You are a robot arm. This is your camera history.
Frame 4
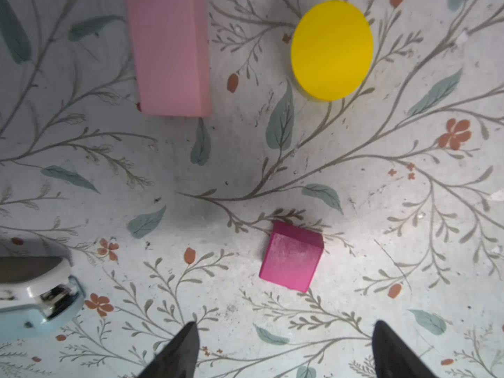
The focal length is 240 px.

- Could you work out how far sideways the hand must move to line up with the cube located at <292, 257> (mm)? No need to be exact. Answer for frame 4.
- right by 5 millimeters
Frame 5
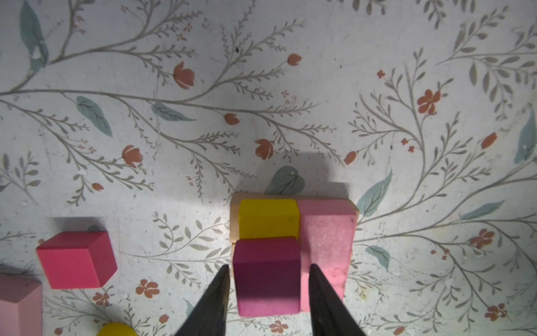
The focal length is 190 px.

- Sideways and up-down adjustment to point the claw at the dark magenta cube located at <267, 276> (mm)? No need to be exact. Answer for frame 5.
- right by 0 millimeters, then up by 11 millimeters
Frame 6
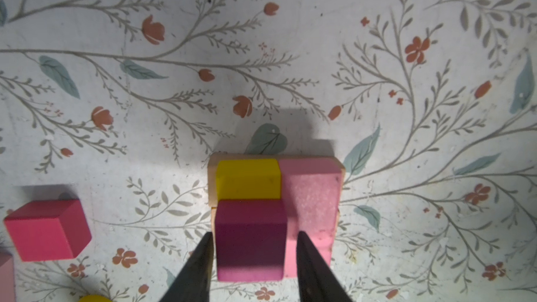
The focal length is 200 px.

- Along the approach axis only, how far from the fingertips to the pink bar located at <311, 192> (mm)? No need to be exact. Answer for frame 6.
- 11 millimeters
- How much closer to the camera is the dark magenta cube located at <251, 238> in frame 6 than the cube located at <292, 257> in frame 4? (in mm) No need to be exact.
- 47 millimeters
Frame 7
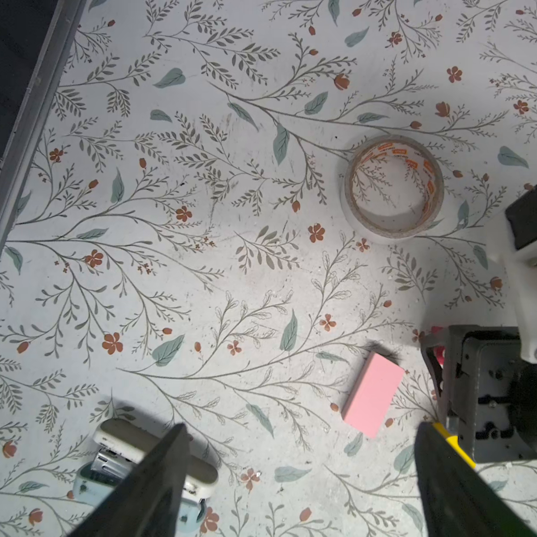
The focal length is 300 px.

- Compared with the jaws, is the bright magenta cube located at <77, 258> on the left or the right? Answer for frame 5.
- left
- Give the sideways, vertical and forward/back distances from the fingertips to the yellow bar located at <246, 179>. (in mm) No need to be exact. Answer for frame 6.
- left by 2 millimeters, then up by 28 millimeters, then forward by 11 millimeters
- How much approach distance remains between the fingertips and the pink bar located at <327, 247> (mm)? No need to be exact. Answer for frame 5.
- 9 millimeters
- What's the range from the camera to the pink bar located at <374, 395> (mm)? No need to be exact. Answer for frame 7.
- 256 millimeters
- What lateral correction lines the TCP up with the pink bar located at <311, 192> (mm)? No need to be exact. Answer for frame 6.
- right by 28 millimeters
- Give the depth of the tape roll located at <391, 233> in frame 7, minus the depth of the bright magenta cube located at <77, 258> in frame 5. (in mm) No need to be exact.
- 153 millimeters
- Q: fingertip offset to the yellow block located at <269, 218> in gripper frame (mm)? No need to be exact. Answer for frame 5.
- right by 1 millimeter, then up by 26 millimeters, then forward by 11 millimeters
